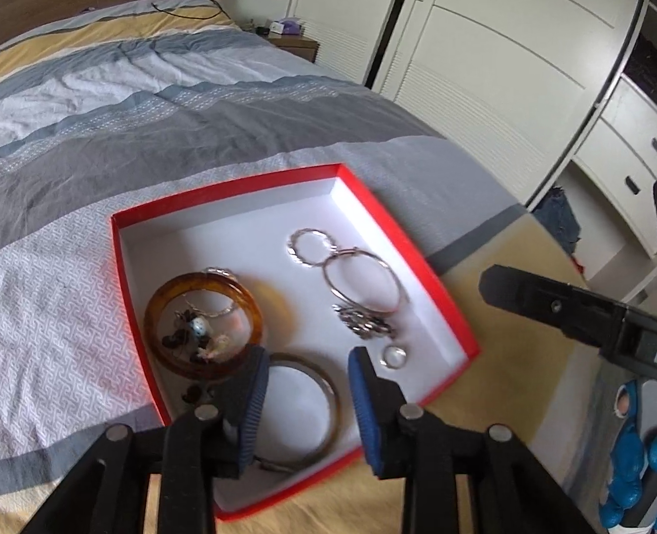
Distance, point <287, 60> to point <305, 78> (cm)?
20
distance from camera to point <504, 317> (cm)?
27
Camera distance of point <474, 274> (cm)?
29
